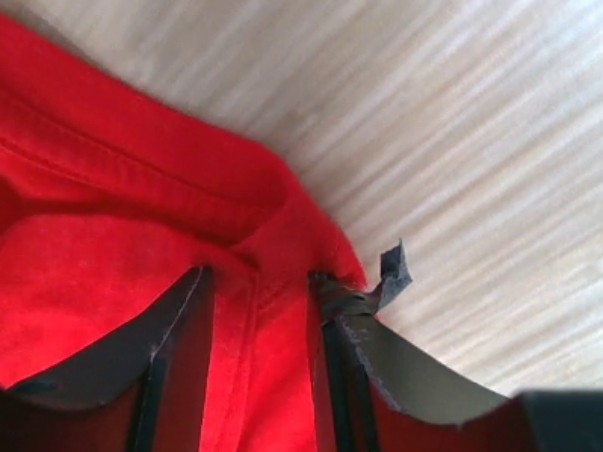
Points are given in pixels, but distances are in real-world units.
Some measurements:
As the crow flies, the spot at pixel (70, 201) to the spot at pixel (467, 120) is 3.8 in.
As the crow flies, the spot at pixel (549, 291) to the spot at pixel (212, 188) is 3.4 in.
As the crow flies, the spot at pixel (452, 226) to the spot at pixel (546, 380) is 2.2 in.
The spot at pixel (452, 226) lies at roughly 5.6 in from the camera.
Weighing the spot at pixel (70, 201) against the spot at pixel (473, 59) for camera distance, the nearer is the spot at pixel (473, 59).
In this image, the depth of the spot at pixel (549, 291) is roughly 5.8 in.
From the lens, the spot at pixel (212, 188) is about 5.6 in away.
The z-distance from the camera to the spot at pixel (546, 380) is 6.4 in.
